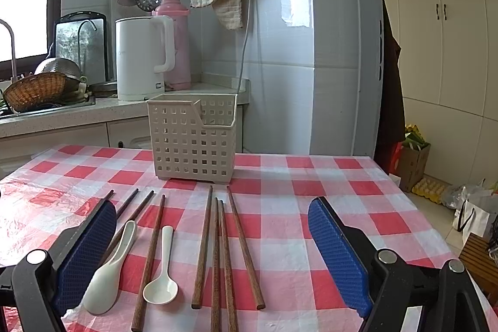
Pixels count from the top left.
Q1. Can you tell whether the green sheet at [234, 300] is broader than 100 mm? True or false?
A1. This photo doesn't show any green sheet.

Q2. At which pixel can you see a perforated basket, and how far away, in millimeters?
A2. [193, 139], 451 mm

